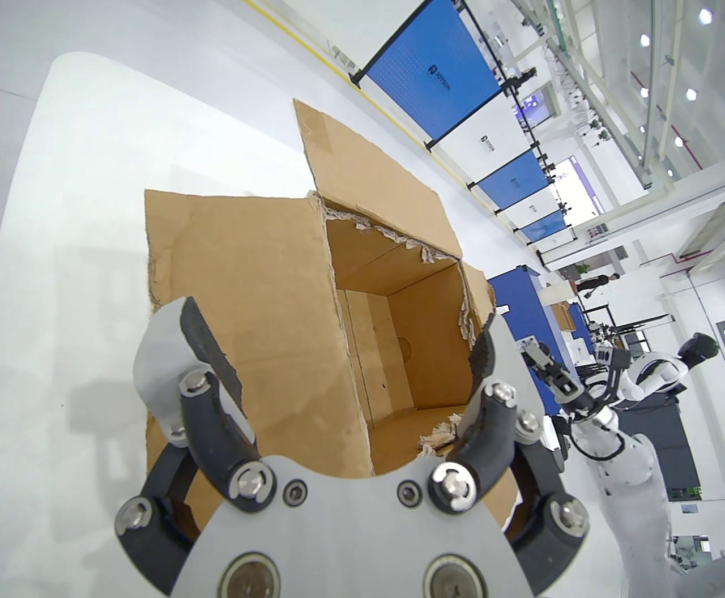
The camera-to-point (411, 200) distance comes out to 0.37 m.
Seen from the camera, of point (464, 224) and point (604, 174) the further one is point (604, 174).
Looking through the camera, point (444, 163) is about 3.86 m away.
